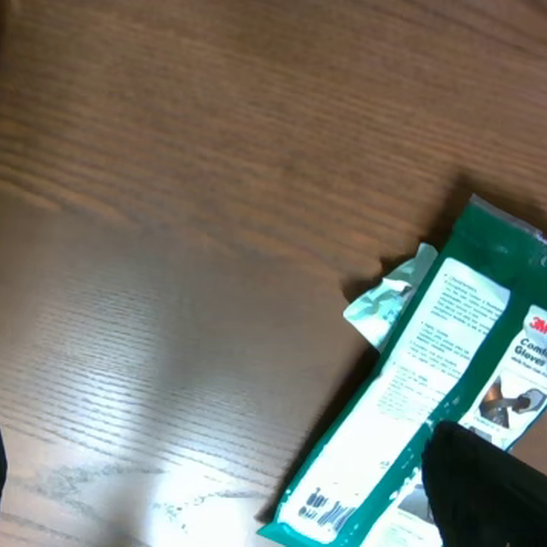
Input: To get my fingers lined up with the packet at (510, 314), which way and how far do I move sideways? [inches]
Output: right 8.2 inches
Input: Work out how far the packet at (510, 314) is from the camera's viewpoint. [inches]
Output: roughly 13.4 inches
